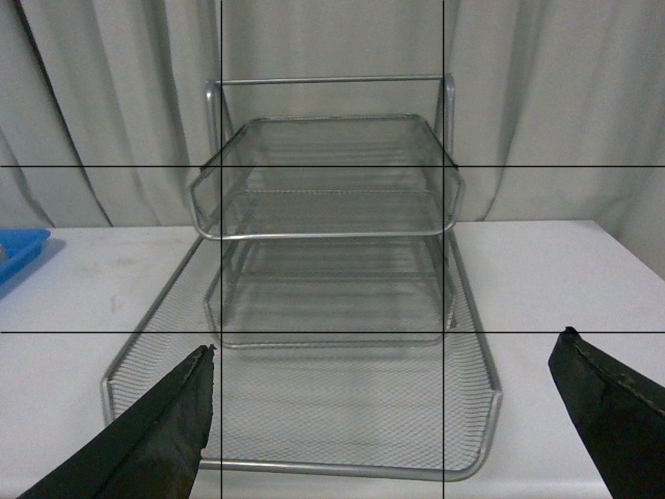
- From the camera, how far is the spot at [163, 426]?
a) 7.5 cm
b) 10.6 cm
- a
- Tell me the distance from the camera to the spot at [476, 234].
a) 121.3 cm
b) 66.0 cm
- b
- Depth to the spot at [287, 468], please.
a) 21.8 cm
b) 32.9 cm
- b
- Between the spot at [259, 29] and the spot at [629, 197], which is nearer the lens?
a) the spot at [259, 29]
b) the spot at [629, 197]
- a
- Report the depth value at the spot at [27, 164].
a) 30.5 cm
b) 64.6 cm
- b
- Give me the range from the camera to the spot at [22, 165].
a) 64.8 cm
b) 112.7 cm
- a
